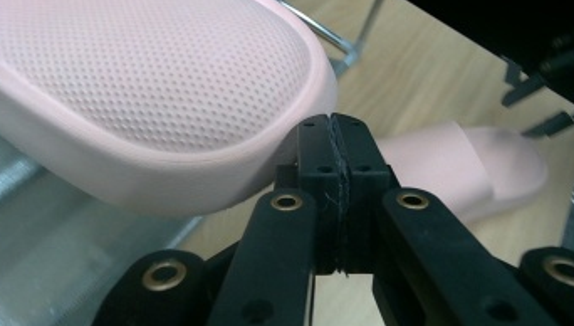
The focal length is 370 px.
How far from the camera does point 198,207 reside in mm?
121

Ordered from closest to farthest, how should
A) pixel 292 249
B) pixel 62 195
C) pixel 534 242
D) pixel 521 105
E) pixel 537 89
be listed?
1. pixel 292 249
2. pixel 62 195
3. pixel 537 89
4. pixel 534 242
5. pixel 521 105

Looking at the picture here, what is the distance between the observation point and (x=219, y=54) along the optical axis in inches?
5.56

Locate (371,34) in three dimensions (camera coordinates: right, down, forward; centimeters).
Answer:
(10.9, -16.5, 46.0)

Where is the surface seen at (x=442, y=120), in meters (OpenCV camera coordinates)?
(0.179, -0.049, 0.411)

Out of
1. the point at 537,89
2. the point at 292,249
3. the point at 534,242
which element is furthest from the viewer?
the point at 534,242

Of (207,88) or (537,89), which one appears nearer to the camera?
(207,88)

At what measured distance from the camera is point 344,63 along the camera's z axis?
0.415m

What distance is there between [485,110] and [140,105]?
1.406 feet

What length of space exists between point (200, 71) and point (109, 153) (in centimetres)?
4.6

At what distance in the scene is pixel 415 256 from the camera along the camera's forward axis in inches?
2.38

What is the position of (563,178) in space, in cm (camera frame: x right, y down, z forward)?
(31.6, 1.8, 39.9)

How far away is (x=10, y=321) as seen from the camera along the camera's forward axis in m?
0.256

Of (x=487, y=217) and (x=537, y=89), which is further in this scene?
(x=487, y=217)

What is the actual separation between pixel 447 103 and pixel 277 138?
14.39 inches

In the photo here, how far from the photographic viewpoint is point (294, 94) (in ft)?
0.444

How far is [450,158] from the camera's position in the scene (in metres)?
0.289

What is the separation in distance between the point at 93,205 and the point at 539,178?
1.376ft

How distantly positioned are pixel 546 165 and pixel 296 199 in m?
0.400

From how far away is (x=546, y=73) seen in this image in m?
0.316

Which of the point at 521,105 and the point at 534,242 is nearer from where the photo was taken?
the point at 534,242

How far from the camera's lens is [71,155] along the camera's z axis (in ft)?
0.348

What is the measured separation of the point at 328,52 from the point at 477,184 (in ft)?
0.769
